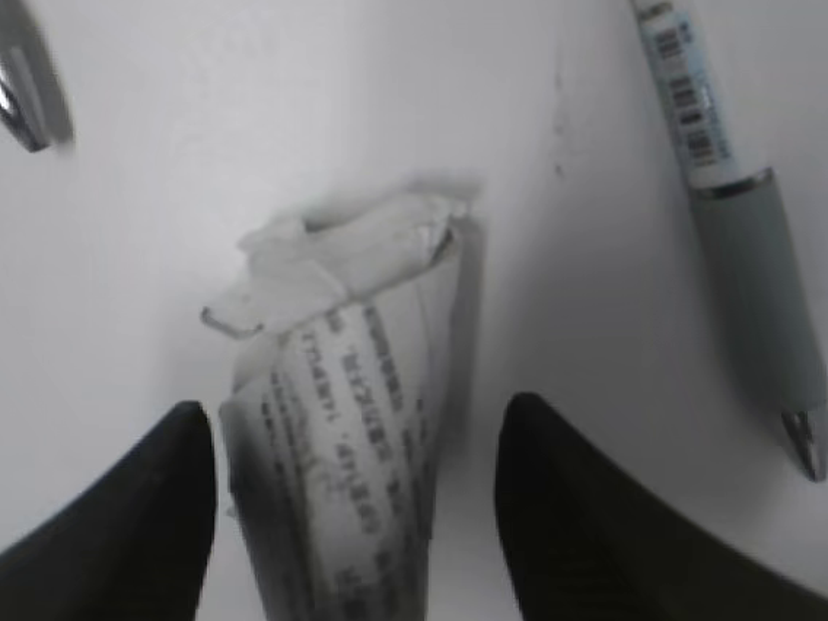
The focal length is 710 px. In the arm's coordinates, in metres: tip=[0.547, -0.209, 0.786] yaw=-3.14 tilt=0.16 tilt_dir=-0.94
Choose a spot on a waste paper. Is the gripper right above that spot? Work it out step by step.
Waste paper: pixel (334, 462)
Where the gripper would land: (357, 452)
Gap right in the image ≈ 0.000 m
Gap up in the image ≈ 0.015 m
Image right, in the arm's axes = (cos(yaw), sin(yaw)) = (cos(-3.14), sin(-3.14)) = (-1.000, -0.002)
Image up, in the arm's axes = (-sin(yaw), cos(yaw)) = (0.002, -1.000)
Move = gap right * image right + gap up * image up = 0.000 * (-1.000, -0.002) + 0.015 * (0.002, -1.000) = (0.000, -0.015) m
New position = tip + move = (0.547, -0.209) + (0.000, -0.015) = (0.547, -0.224) m
Distance to move = sqrt(0.000^2 + (-0.015)^2) = 0.015 m
Lined up (within 0.02 m)? 0.015 < 0.02, so yes
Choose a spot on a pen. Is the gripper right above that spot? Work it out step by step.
Pen: pixel (719, 198)
Where the gripper would land: (357, 452)
Gap right in the image ≈ 0.054 m
Gap up in the image ≈ 0.043 m
Image right, in the arm's axes = (cos(yaw), sin(yaw)) = (cos(-3.14), sin(-3.14)) = (-1.000, -0.002)
Image up, in the arm's axes = (-sin(yaw), cos(yaw)) = (0.002, -1.000)
Move = gap right * image right + gap up * image up = 0.054 * (-1.000, -0.002) + 0.043 * (0.002, -1.000) = (-0.054, -0.043) m
New position = tip + move = (0.547, -0.209) + (-0.054, -0.043) = (0.493, -0.252) m
Distance to move = sqrt((-0.054)^2 + (-0.043)^2) = 0.069 m
Lined up (within 0.02 m)? 0.069 >= 0.02, so no
